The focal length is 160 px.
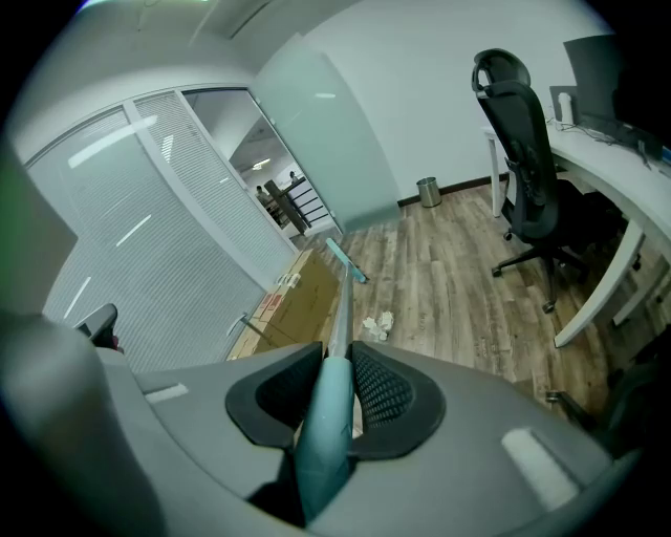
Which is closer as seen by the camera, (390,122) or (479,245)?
(479,245)

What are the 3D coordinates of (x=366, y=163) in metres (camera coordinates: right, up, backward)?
(0.311, 1.125, -1.555)

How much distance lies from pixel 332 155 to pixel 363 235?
1028 mm

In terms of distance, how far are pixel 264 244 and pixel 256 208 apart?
32.6 cm

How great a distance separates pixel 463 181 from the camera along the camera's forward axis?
57.90 inches

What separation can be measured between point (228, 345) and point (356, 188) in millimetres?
1977

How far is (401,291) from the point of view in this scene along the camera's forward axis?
3.624 ft

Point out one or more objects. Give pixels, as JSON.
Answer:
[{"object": "broom", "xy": [341, 305]}]

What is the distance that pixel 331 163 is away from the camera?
5.456 feet

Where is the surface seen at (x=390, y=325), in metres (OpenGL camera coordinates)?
(0.336, -0.389, -0.951)

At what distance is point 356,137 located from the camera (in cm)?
139.6

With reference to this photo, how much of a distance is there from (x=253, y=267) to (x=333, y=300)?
0.735m

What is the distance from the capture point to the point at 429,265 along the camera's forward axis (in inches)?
44.03

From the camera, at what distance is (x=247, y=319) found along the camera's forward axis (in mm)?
1013

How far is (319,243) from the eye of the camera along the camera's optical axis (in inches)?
98.58

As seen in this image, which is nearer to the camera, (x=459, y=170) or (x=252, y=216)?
(x=252, y=216)

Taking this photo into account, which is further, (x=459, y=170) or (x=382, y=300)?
(x=459, y=170)

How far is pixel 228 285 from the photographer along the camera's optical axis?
943 mm
